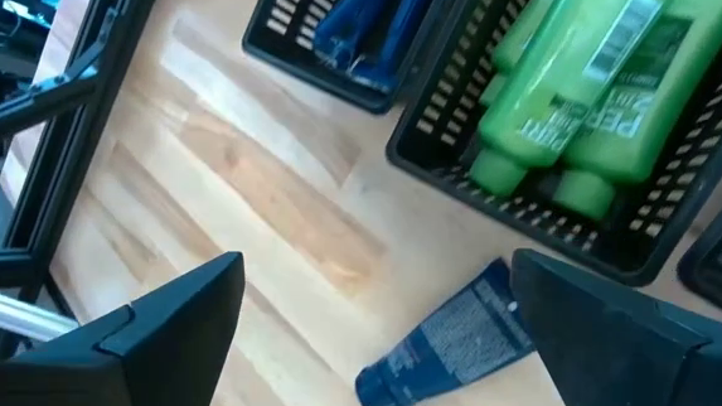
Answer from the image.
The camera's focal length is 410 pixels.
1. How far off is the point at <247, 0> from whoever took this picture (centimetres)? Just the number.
32.1
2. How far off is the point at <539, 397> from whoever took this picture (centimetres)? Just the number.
20.2
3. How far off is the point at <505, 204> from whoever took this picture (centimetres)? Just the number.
17.7
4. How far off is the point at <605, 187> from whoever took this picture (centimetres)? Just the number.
17.4
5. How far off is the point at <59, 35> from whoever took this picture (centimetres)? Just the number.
46.7
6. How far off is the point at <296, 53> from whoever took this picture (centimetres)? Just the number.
26.4
